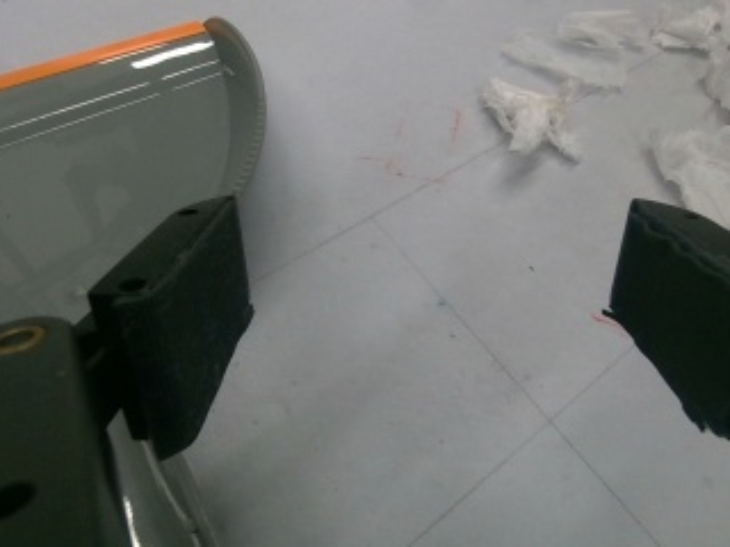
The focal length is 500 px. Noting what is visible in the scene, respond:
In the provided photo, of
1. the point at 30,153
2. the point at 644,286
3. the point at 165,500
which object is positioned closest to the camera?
the point at 644,286

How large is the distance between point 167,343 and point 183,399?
1.0 centimetres

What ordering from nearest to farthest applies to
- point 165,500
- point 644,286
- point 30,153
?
point 644,286 < point 165,500 < point 30,153

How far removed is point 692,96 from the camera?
0.22 m

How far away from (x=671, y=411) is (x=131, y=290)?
0.504 feet

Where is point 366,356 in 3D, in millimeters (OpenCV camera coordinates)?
(1, 26, 156)

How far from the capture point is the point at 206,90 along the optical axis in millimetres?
212

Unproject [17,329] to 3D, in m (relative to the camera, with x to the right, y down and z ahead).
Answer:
(-0.049, 0.008, 0.074)

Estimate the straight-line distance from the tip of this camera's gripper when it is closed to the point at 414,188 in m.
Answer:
0.09

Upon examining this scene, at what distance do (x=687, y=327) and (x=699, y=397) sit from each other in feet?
0.04

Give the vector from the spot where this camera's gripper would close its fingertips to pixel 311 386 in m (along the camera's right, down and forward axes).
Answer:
(-0.029, 0.039, 0.045)

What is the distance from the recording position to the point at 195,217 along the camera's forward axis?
0.10 metres

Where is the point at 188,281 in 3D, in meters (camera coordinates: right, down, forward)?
(-0.028, 0.001, 0.082)

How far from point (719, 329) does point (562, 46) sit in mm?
202

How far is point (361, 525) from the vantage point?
0.433ft

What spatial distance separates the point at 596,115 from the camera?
0.21 metres

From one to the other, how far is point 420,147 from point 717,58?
6.23 inches

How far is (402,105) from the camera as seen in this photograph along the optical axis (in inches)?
8.37

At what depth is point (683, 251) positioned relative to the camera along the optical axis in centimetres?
8.0

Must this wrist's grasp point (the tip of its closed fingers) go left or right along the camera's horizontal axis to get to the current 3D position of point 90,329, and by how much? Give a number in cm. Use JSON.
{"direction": "left", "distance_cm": 5.3}

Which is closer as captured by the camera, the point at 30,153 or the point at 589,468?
the point at 589,468

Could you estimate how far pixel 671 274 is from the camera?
0.271 ft

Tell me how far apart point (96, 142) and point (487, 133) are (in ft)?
0.51

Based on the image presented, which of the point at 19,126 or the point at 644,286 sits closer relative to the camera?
the point at 644,286

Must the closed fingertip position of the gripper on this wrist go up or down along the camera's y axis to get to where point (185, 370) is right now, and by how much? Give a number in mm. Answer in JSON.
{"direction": "down", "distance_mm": 20}

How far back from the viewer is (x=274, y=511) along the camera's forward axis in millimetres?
134

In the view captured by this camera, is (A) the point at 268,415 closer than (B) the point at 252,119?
Yes
